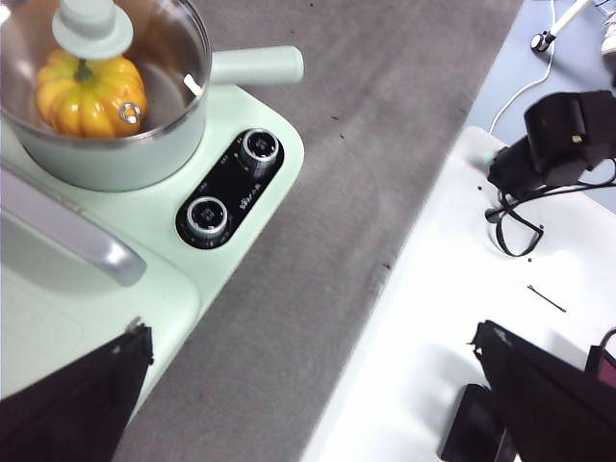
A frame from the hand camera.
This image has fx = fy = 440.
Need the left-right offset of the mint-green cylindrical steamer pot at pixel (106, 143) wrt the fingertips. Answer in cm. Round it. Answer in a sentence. Centering the tool tip on the mint-green cylindrical steamer pot at pixel (106, 143) calls for a sideways translation of 14 cm to the left.
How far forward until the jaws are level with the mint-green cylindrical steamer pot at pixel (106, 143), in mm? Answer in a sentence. Looking down the gripper's axis, the fingertips are behind the mint-green cylindrical steamer pot at pixel (106, 143) by 188 mm.
